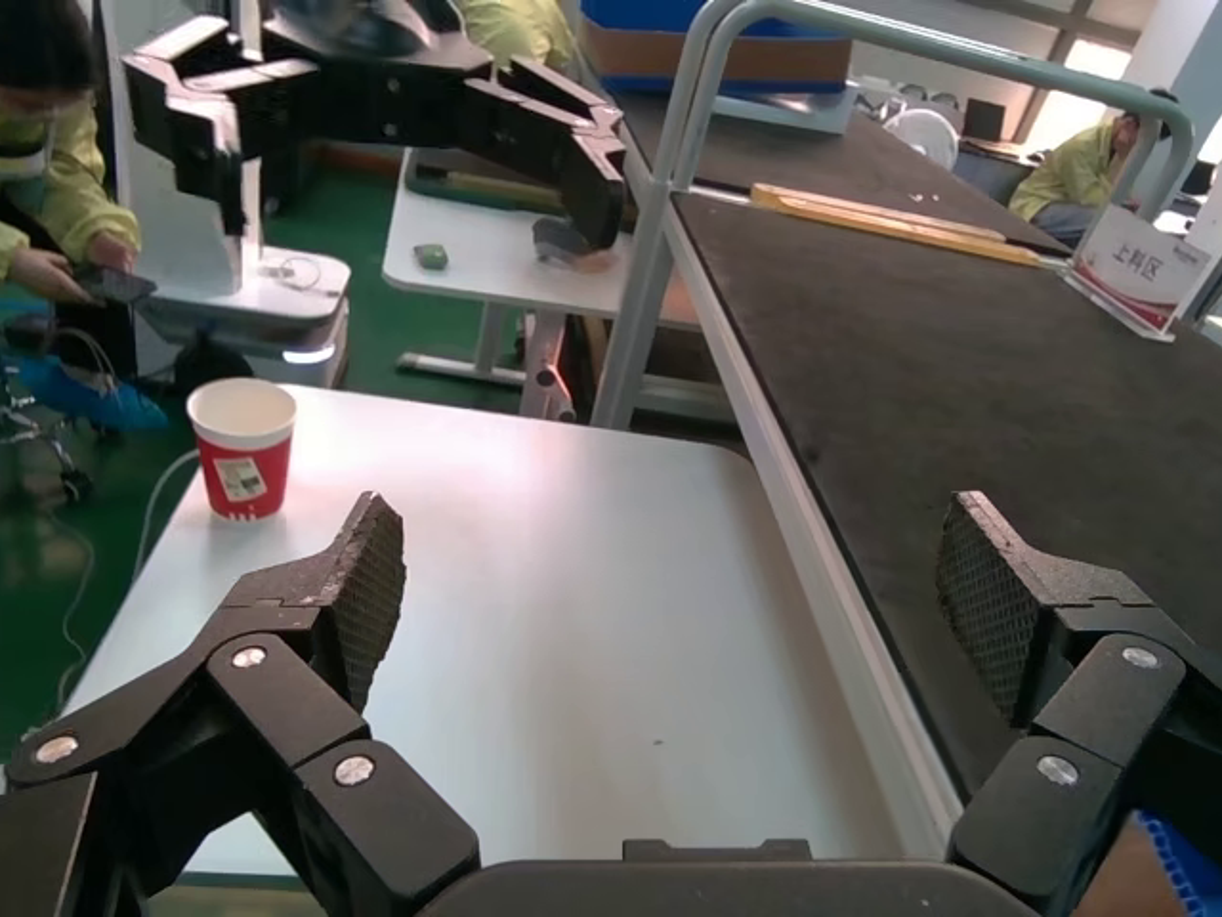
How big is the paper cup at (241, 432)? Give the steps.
Real size ≈ 11.9 cm
Edge pixels: (241, 379), (241, 518)
Size in pixels = 518 - 379 = 139 px
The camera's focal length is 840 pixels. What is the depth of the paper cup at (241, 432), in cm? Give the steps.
Distance from the camera = focal length * real size / size in pixels = 840 * 11.9 / 139 = 71.9 cm
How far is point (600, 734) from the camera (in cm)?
61.6
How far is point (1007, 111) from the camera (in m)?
5.08
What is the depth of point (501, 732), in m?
0.60
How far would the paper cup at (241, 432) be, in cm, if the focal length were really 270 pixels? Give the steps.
Distance from the camera = focal length * real size / size in pixels = 270 * 11.9 / 139 = 23.1 cm
